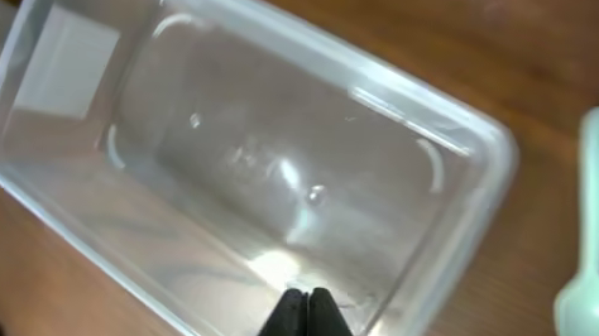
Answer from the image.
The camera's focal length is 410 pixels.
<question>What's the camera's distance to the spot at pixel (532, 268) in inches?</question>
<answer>The distance between the lens and the spot at pixel (532, 268) is 10.5 in.</answer>
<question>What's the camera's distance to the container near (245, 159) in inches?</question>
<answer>The distance between the lens and the container near (245, 159) is 13.1 in.</answer>
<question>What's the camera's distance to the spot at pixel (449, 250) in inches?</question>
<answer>The distance between the lens and the spot at pixel (449, 250) is 11.2 in.</answer>
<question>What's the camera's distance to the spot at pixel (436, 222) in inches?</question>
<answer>The distance between the lens and the spot at pixel (436, 222) is 11.3 in.</answer>
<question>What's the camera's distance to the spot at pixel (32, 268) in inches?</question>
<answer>The distance between the lens and the spot at pixel (32, 268) is 16.2 in.</answer>
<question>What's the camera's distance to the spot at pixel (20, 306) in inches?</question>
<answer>The distance between the lens and the spot at pixel (20, 306) is 16.4 in.</answer>
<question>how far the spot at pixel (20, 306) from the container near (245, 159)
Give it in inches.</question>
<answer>A string stretched from the spot at pixel (20, 306) to the container near (245, 159) would measure 11.6 in.</answer>
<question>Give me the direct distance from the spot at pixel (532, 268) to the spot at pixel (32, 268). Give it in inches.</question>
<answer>The spot at pixel (32, 268) lies at a distance from the spot at pixel (532, 268) of about 17.6 in.</answer>
